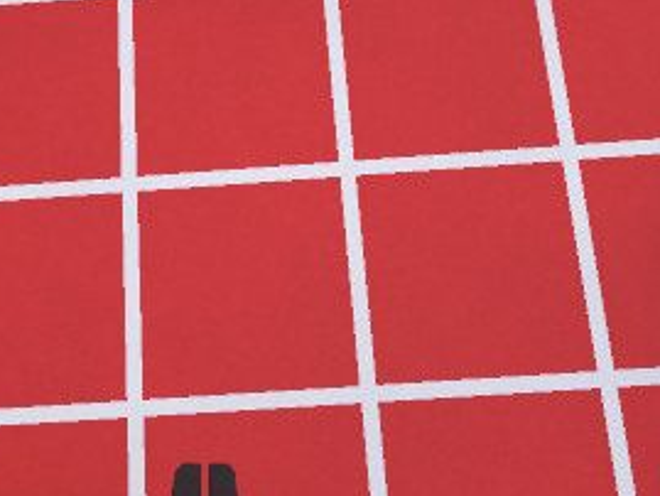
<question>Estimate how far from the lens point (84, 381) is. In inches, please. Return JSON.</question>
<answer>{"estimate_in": 7.6}</answer>
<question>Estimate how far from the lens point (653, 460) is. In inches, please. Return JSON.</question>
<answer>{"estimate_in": 7.7}</answer>
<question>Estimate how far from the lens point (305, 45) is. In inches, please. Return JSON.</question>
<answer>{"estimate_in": 8.3}</answer>
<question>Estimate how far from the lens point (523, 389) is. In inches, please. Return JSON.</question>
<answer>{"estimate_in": 7.7}</answer>
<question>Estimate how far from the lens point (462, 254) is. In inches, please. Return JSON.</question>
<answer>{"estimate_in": 7.9}</answer>
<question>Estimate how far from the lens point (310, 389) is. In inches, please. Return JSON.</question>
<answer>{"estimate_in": 7.7}</answer>
